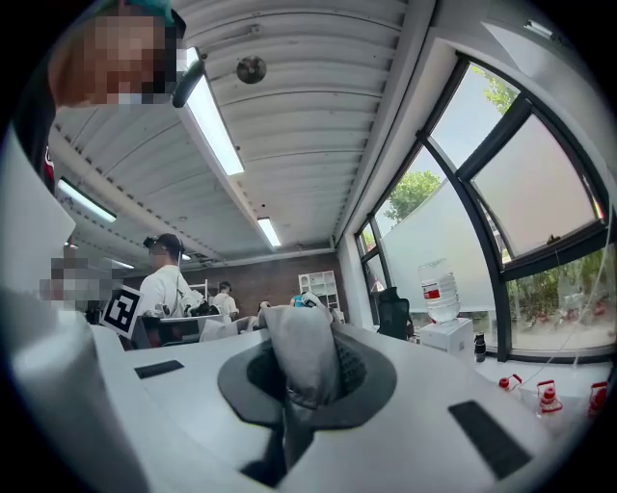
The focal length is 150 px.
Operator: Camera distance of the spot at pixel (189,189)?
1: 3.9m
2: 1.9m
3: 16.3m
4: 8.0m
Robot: 2: 1.9m
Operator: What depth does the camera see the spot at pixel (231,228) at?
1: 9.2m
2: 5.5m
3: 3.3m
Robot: 3: 3.3m
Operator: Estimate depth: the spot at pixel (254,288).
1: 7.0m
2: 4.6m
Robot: 2: 4.6m
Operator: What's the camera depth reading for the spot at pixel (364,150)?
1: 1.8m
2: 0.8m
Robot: 1: 1.8m
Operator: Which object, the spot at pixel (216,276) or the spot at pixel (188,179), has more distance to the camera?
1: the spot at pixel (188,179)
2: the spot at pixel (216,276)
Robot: 2: the spot at pixel (216,276)
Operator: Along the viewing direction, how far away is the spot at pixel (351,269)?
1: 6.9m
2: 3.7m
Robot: 2: 3.7m
